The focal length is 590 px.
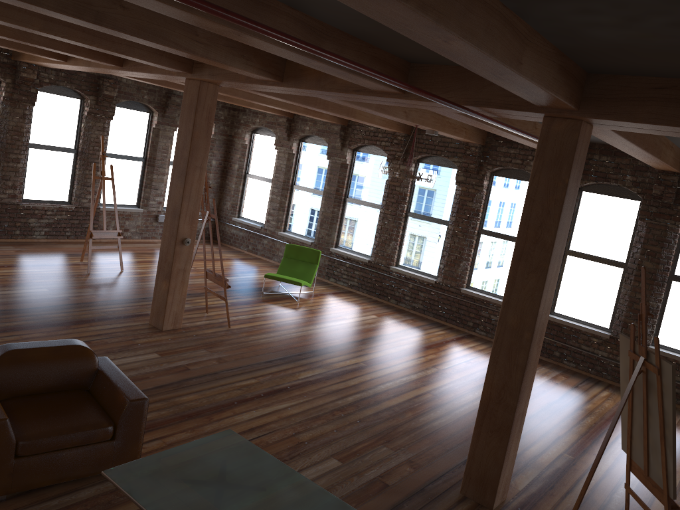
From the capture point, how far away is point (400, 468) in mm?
5013

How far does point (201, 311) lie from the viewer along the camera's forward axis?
328 inches

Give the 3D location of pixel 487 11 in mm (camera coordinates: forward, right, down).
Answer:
(2814, 707, -1034)

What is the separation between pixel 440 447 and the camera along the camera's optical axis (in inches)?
218

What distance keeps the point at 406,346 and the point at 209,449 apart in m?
5.16

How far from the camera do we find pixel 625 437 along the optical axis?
4.59m

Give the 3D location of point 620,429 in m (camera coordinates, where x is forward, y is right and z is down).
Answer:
(6.83, 3.26, 2.35)

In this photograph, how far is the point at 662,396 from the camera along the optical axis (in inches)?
158

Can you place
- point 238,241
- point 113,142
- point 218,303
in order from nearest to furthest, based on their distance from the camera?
1. point 218,303
2. point 113,142
3. point 238,241

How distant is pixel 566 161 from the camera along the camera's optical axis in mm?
4321

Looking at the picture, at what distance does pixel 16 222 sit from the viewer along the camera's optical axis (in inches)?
407

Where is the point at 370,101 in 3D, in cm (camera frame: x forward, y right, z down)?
(570, 30, -123)

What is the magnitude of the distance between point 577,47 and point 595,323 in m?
6.40

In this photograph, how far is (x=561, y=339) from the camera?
899 centimetres

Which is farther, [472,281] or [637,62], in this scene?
[472,281]

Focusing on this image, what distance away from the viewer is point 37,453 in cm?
379

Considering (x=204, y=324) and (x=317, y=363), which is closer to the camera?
(x=317, y=363)

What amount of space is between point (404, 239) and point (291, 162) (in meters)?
3.20

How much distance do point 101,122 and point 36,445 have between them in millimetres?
8548

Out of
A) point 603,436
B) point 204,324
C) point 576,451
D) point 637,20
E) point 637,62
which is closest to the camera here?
point 637,20

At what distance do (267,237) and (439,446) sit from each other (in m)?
7.97

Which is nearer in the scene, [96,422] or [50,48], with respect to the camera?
[96,422]

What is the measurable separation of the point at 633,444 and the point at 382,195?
23.9 ft
